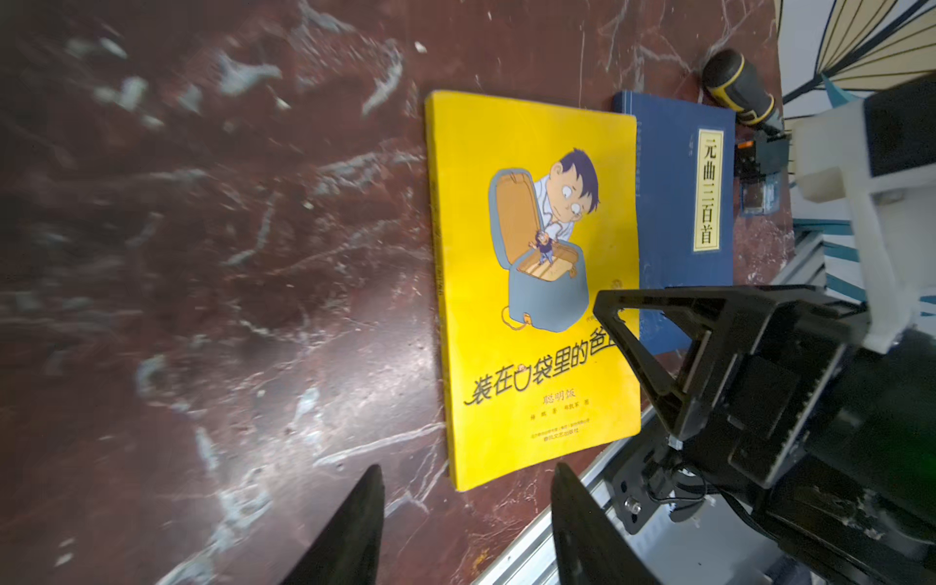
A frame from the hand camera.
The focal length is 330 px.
A list of the two items meant to run from left to right was accidentally written right to left. Which item heads that mistaken list, the dark portrait book seen at 684,130 or the bright yellow cartoon-cover paperback seen at 531,167?
Options: the dark portrait book | the bright yellow cartoon-cover paperback
the dark portrait book
Which of the bright yellow cartoon-cover paperback seen at 531,167 or the dark portrait book seen at 684,130 does not have the other one to its right, from the camera's view?
Options: the bright yellow cartoon-cover paperback | the dark portrait book
the dark portrait book
